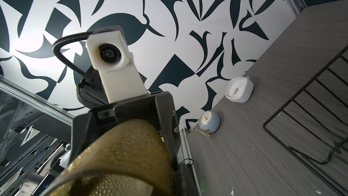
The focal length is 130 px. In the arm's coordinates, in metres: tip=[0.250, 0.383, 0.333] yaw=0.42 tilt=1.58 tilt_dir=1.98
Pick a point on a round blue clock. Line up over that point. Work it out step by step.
Round blue clock: pixel (209, 122)
Where the gripper would land: (172, 168)
Error right in the image: about -0.077 m (as if seen from straight overhead; perspective puts the point's pixel right of the landing spot)
Error up in the image: about 0.352 m
Image right, in the arm's axes = (cos(yaw), sin(yaw)) = (cos(0.42), sin(0.42)) = (0.913, 0.408)
Image up, in the arm's axes = (-sin(yaw), cos(yaw)) = (-0.408, 0.913)
Move = error right * image right + error up * image up = -0.077 * (0.913, 0.408) + 0.352 * (-0.408, 0.913) = (-0.214, 0.290) m
New position = tip + move = (0.250, 0.383) + (-0.214, 0.290) = (0.036, 0.673) m
Distance to move = sqrt((-0.214)^2 + 0.290^2) = 0.360 m
Lined up before moving (within 0.02 m)? 0.360 >= 0.02, so no
